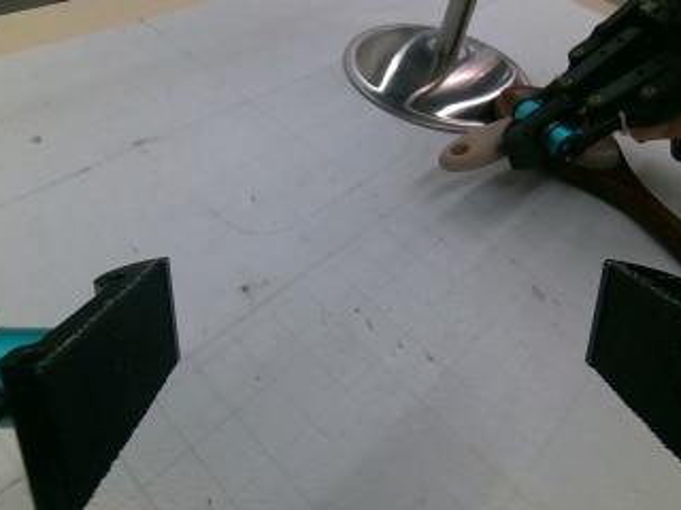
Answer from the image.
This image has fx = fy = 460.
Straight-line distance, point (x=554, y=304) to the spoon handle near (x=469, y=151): 9.4 cm.
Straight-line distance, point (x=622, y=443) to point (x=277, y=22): 36.6 cm.
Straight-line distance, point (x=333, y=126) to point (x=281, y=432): 19.5 cm.
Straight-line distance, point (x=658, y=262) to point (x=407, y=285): 15.4 cm.
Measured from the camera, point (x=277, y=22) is 37.4 cm away.
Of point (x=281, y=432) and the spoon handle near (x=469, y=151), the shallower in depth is point (x=281, y=432).
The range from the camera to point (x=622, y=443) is 19.3 cm.
